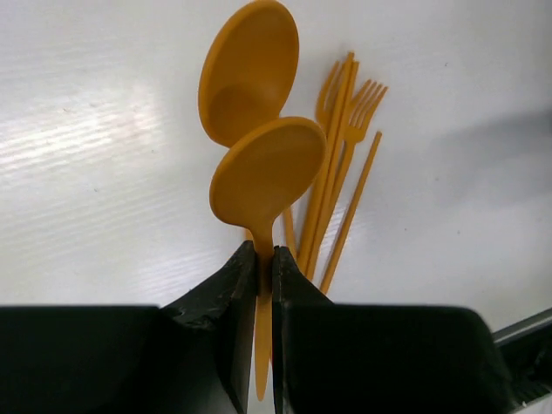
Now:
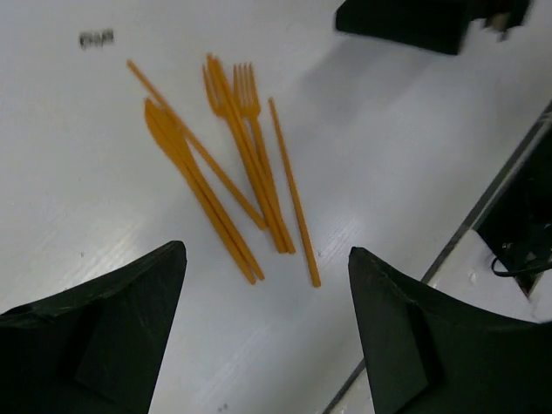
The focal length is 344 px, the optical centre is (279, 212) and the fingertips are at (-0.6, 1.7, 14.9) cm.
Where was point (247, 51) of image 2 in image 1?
[394, 75]
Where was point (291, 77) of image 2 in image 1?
[426, 128]
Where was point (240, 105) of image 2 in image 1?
[347, 122]
